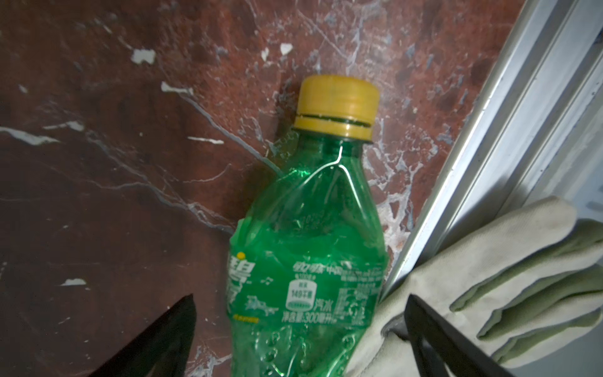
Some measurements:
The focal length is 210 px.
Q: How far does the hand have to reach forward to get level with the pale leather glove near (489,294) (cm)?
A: Roughly 2.9 centimetres.
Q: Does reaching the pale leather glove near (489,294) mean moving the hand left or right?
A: Hmm, right.
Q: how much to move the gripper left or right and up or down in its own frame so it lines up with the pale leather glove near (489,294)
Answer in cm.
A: The gripper should go 12.1 centimetres to the right and 2.9 centimetres down.
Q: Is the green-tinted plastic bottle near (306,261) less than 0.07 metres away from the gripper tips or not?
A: Yep.
